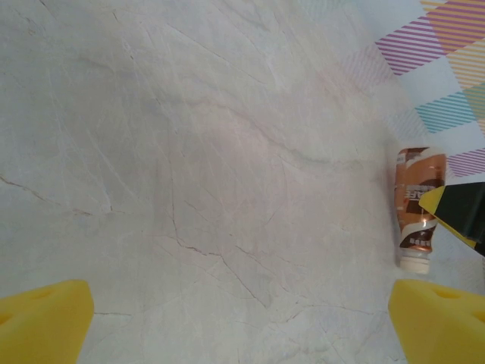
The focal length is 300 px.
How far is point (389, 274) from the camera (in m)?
0.376
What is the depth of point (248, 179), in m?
0.244
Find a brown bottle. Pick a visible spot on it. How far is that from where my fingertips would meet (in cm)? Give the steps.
Where the fingertips would meet: at (240, 295), depth ≈ 9.3 cm
Brown bottle: at (421, 166), depth ≈ 38.0 cm
Ahead = object depth − fingertip depth = 38.0 − 9.3 = 28.7 cm
Right of the fingertips ≈ 23.5 cm
Down from the fingertips ≈ -5.6 cm
Distance = √(ahead² + right² + down²) = √(28.7² + 23.5² + (-5.6)²) = 37.5 cm
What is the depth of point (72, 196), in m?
0.156
